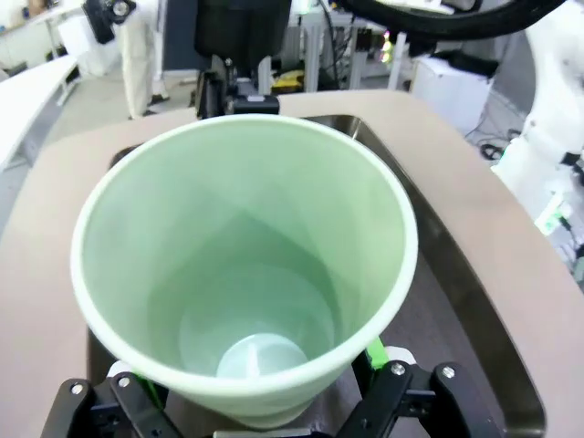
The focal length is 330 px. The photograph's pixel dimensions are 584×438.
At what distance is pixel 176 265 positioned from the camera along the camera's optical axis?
132 millimetres

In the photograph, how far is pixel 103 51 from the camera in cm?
258.6

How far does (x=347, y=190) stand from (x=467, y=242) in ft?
0.80

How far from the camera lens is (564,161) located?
37.8 centimetres

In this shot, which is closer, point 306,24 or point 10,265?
point 10,265

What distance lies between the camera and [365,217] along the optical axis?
10.9 centimetres

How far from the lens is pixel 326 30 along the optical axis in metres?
1.64

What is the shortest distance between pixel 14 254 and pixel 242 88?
30.1cm

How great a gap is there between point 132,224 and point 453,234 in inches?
11.53

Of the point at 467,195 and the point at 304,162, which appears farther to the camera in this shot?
the point at 467,195

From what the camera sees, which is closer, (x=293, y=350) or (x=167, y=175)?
(x=167, y=175)

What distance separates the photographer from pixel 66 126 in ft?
6.72

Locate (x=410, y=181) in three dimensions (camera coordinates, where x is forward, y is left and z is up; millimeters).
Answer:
(297, -119, 43)

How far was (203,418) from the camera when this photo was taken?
18.6 centimetres

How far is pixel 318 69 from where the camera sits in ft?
5.50

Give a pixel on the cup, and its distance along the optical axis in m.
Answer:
(247, 275), 0.157 m

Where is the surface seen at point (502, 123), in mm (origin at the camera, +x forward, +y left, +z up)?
(2167, -1745, 822)

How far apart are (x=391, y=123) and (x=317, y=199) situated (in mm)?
368
